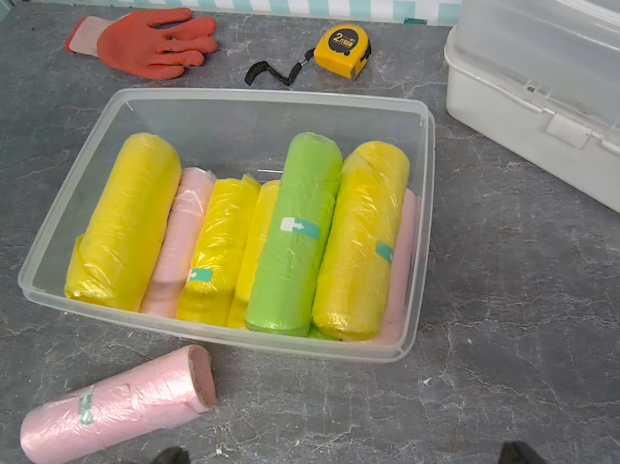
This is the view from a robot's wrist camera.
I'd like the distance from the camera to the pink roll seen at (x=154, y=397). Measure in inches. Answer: 11.1 inches
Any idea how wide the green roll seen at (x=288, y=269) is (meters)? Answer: 0.041 meters
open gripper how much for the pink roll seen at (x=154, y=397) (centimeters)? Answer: 4.6 centimeters
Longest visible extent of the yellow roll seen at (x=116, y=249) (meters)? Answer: 0.142 meters
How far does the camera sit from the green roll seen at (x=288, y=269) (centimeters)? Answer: 25.7 centimeters
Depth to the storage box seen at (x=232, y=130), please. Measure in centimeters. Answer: 37.6 centimeters
